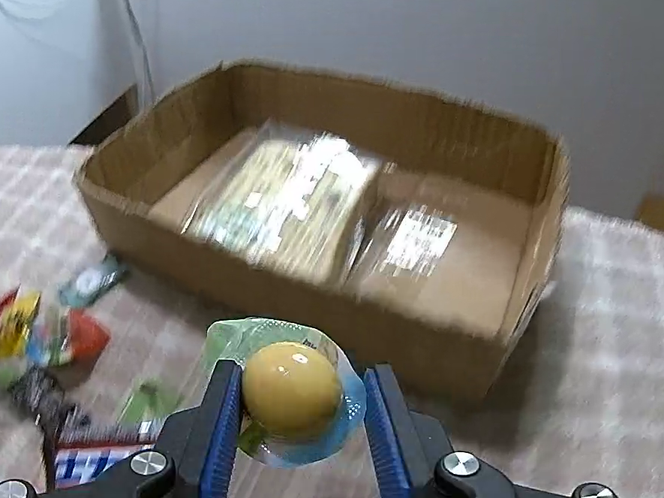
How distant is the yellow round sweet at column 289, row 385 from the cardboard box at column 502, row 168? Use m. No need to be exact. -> about 0.24 m
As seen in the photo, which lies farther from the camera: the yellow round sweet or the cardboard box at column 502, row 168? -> the cardboard box
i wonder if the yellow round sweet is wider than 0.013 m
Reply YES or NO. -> YES
